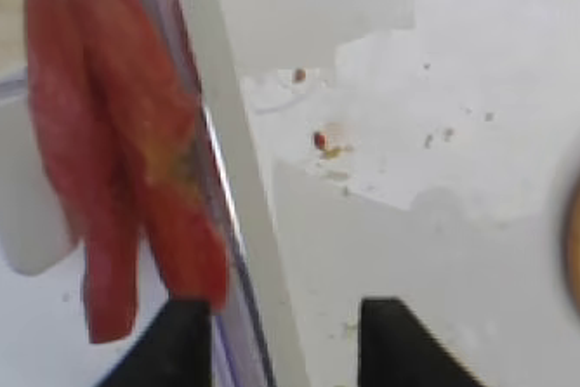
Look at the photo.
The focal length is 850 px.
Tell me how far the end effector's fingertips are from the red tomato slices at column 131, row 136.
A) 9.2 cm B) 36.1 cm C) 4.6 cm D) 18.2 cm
A) 9.2 cm

